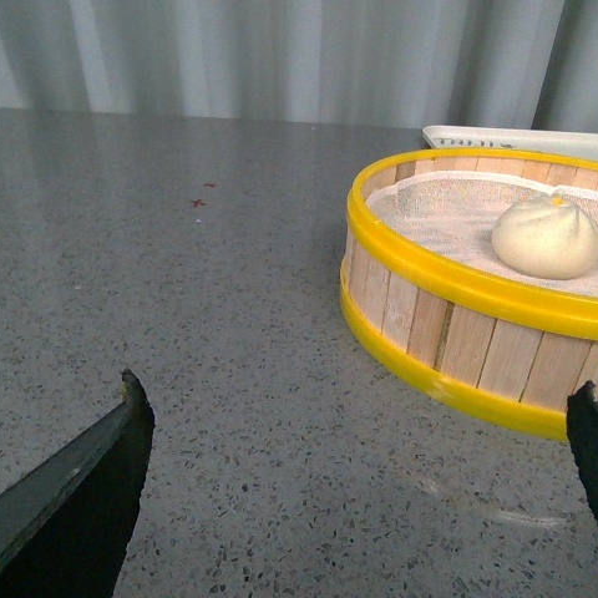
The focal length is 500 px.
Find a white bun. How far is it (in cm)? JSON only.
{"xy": [545, 237], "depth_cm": 26.8}
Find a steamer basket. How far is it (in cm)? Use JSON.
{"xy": [498, 348], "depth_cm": 20.0}
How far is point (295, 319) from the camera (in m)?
0.279
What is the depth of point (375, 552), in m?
0.165
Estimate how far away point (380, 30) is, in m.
0.667
